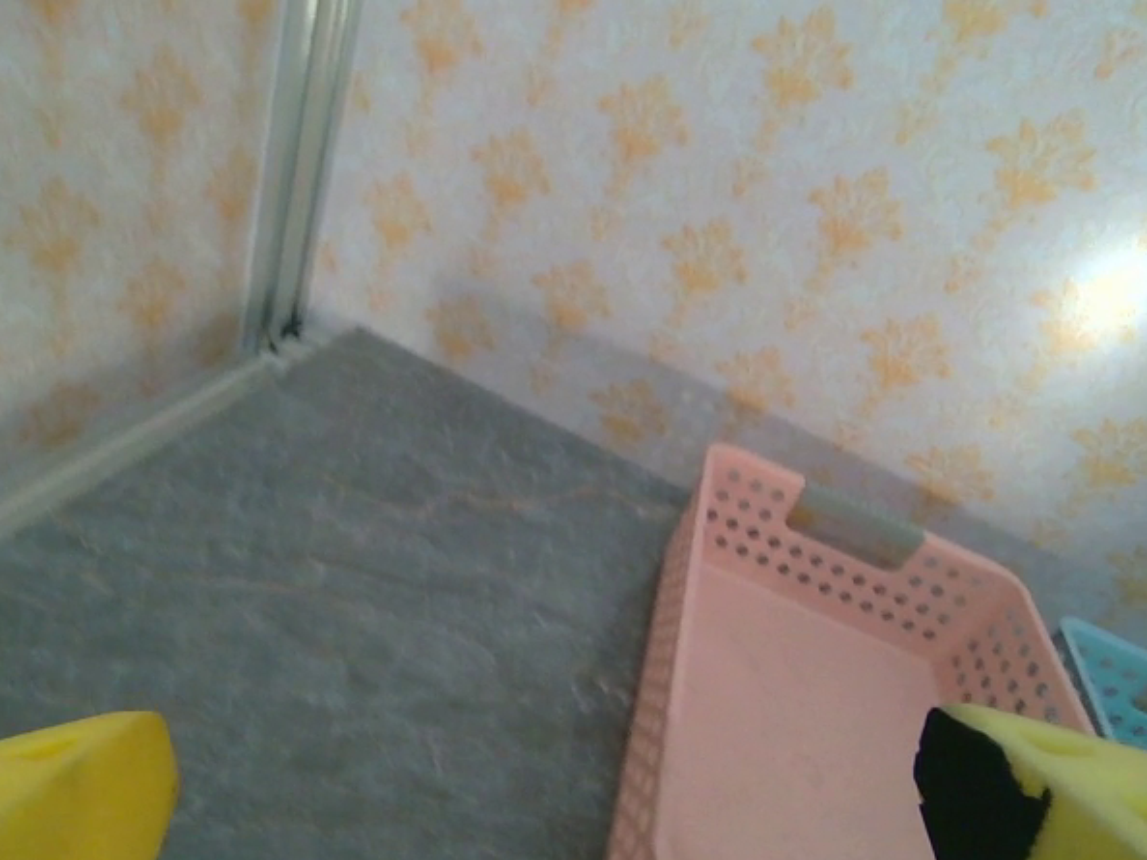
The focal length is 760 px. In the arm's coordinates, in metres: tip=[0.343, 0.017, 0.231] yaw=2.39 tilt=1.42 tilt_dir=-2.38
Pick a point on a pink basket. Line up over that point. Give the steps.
Pink basket: at (800, 661)
Going straight down, the gripper lands: below the picture
Error right in the picture: about 0.242 m
Error up in the picture: about 0.251 m
Picture right, in the arm's axes = (cos(yaw), sin(yaw)) = (cos(2.39), sin(2.39)) = (-0.731, 0.683)
Picture up, in the arm's axes = (-sin(yaw), cos(yaw)) = (-0.683, -0.731)
Move = error right * picture right + error up * picture up = 0.242 * (-0.731, 0.683) + 0.251 * (-0.683, -0.731) = (-0.348, -0.018) m
Target = tip + move = (0.343, 0.017) + (-0.348, -0.018) = (-0.005, -0.001) m
Length of the move = sqrt((-0.348)^2 + (-0.018)^2) = 0.348 m
Lined up before moving (within 0.02 m)? 0.348 >= 0.02, so no
